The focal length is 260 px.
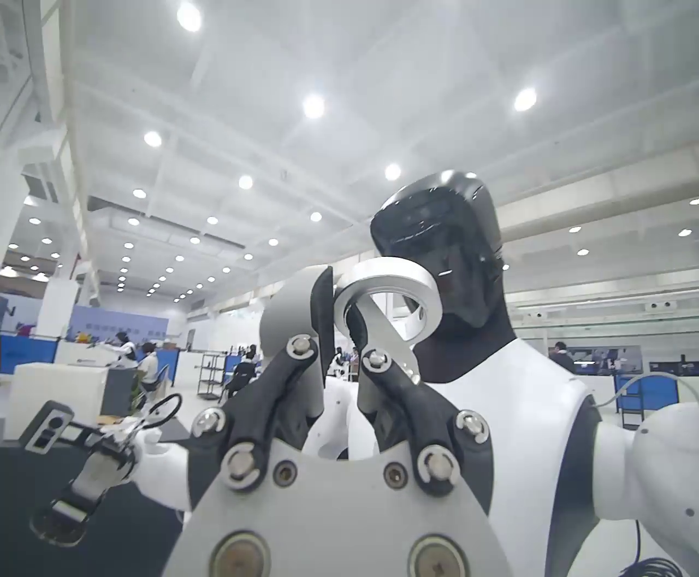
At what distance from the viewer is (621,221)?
14.895 ft

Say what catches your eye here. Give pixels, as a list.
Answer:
- large ring [382, 271]

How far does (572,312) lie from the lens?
599.7 centimetres

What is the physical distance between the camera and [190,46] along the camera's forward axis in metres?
2.769

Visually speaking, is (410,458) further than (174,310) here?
No

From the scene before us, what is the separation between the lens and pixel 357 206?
16.922 ft

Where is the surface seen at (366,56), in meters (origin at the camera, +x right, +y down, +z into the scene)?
(0.296, -2.697, 2.858)

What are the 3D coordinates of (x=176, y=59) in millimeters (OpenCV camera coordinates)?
(-1958, -2780, 2895)

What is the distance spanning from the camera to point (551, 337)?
20.069 feet

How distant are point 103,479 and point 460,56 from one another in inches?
163.58

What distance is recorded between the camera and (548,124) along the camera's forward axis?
3352 mm

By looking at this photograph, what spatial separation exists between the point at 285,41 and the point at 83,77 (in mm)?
2786

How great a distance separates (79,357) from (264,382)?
221.99 inches

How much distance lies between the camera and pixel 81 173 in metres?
4.582

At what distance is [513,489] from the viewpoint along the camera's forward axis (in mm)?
216

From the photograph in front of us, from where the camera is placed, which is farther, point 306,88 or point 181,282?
point 181,282

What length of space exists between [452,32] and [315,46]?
1484mm

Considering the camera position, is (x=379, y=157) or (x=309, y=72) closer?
(x=309, y=72)
